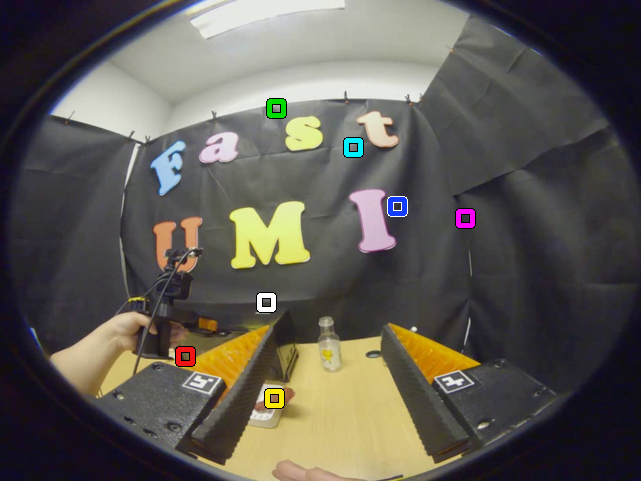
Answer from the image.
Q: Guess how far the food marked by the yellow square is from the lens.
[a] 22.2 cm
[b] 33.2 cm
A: [b]
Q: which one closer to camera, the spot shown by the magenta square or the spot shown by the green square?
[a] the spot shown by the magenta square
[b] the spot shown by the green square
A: [a]
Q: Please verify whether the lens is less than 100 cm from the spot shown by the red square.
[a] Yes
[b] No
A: [a]
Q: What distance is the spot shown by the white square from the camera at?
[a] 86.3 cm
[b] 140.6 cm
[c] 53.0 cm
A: [a]
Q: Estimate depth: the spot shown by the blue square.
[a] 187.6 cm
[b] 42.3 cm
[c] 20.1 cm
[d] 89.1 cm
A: [d]
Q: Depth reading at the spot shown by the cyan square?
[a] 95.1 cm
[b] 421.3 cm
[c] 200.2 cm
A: [a]
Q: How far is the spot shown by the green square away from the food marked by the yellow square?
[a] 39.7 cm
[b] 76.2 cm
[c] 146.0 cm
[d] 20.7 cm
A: [c]
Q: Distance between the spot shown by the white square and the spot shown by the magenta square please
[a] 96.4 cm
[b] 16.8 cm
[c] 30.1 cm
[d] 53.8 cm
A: [a]
